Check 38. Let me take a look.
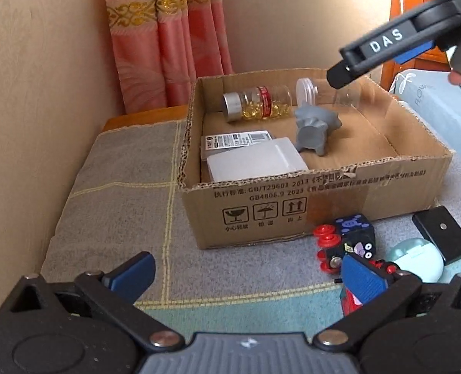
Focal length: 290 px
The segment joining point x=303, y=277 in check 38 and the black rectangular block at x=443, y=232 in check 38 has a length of 15.9 cm.
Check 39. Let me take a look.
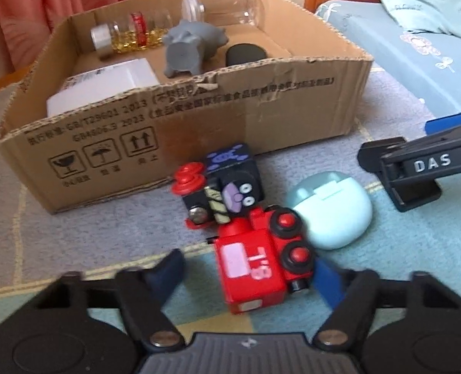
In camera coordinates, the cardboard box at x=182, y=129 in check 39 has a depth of 16.5 cm.
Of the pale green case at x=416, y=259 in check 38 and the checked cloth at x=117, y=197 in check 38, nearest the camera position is the pale green case.
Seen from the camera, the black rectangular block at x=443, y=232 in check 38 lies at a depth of 22.9 cm.
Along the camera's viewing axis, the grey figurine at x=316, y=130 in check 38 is 29.4 cm out.
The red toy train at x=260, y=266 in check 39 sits 13.5 cm from the camera.
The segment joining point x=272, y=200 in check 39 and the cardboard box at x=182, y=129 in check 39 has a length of 7.6 cm.
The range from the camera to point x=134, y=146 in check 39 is 16.1 cm.
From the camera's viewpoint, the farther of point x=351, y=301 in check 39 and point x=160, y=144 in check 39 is point x=160, y=144 in check 39.
